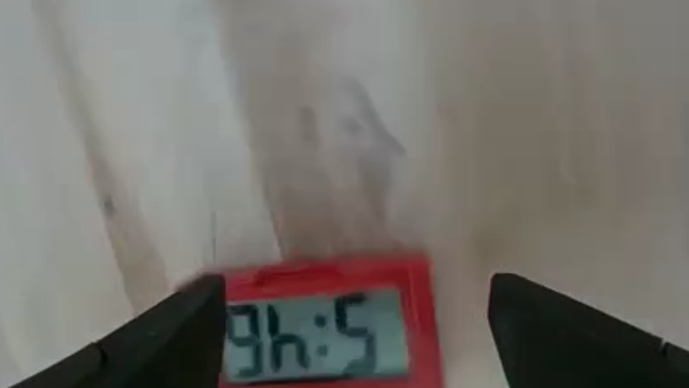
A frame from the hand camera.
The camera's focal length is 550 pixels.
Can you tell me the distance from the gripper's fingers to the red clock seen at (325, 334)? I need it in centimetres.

3.3 cm away.

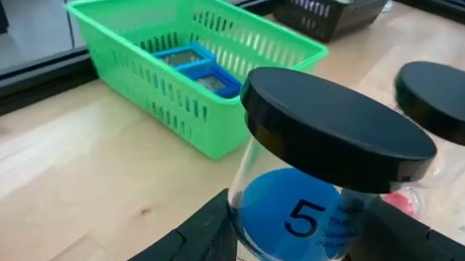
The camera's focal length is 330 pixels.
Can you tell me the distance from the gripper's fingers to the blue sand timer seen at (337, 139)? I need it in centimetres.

5.3 cm away.

